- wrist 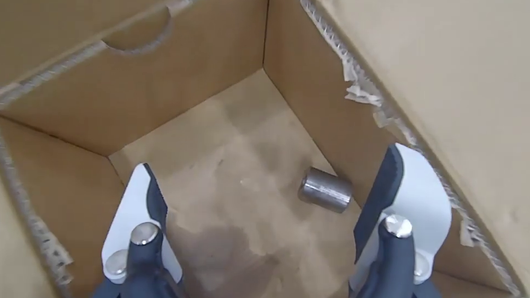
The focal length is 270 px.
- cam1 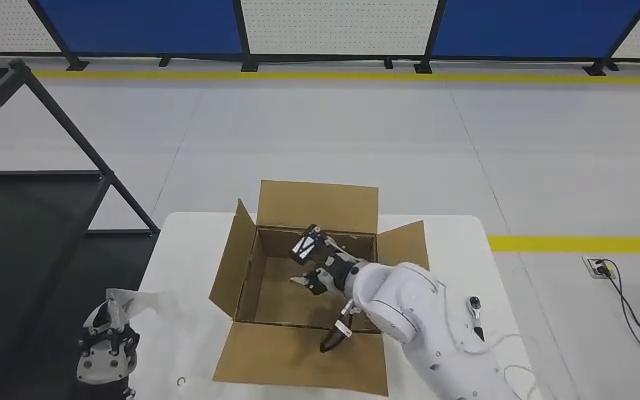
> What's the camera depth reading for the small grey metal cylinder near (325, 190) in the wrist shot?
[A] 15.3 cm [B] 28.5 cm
B
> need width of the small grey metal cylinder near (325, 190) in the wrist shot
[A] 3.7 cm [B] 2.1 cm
A
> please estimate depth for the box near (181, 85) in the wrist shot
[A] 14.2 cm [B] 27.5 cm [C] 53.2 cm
B
